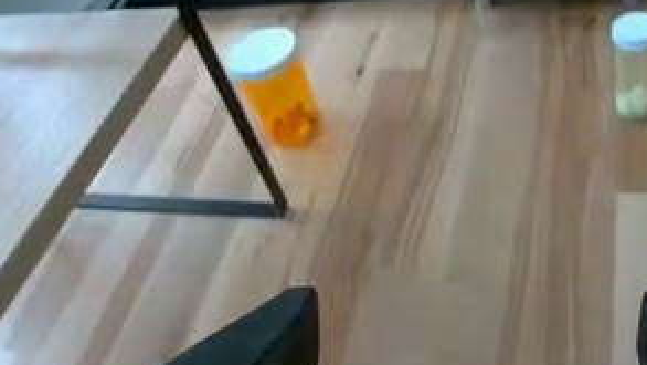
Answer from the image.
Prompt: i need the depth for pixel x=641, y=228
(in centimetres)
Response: 35.2 centimetres from the camera.

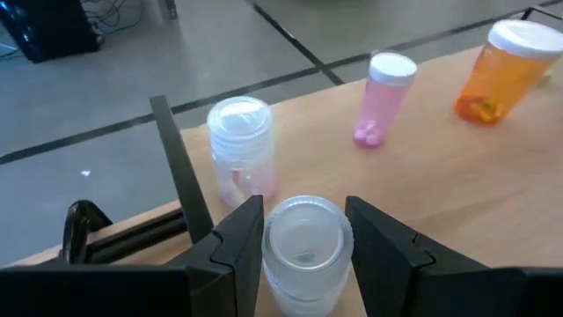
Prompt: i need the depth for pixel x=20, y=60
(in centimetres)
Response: 201.4 centimetres from the camera.

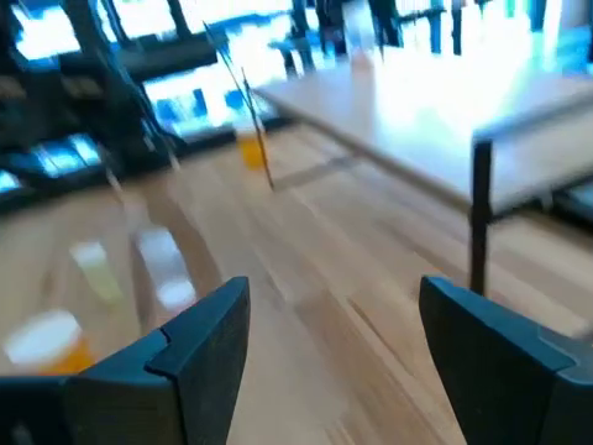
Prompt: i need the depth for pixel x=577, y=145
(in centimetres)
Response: 21.0 centimetres from the camera.

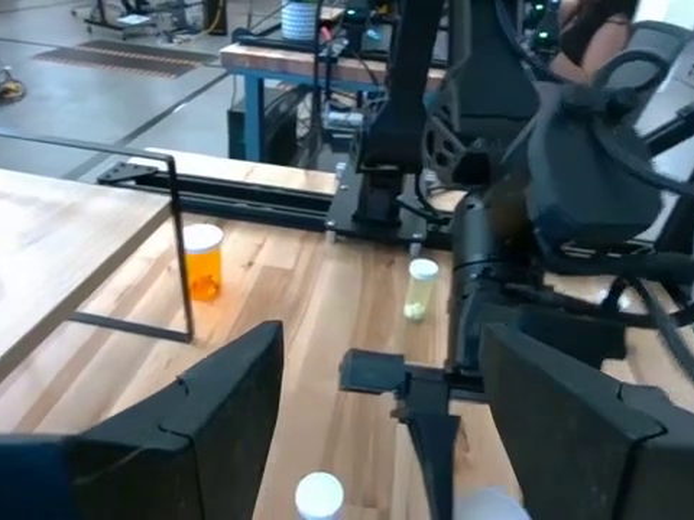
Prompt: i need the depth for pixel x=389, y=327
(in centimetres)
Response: 46.5 centimetres from the camera.

